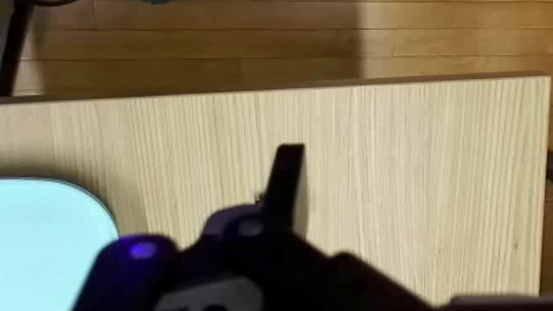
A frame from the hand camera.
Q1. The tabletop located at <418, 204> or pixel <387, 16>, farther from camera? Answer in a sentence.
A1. Of the two, the tabletop located at <418, 204> and pixel <387, 16>, the farther is pixel <387, 16>.

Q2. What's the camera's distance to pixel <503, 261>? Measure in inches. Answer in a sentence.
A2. Measured from the camera, pixel <503, 261> is 24.1 in away.

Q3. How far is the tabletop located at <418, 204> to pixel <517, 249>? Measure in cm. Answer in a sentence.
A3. Going straight from the tabletop located at <418, 204> to pixel <517, 249> covers 12.1 cm.

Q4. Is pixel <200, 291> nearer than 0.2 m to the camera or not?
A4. yes

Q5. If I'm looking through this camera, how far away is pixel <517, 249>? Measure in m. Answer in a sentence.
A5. Pixel <517, 249> appears at a camera distance of 0.609 m.

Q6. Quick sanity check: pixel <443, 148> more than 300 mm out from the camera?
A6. yes

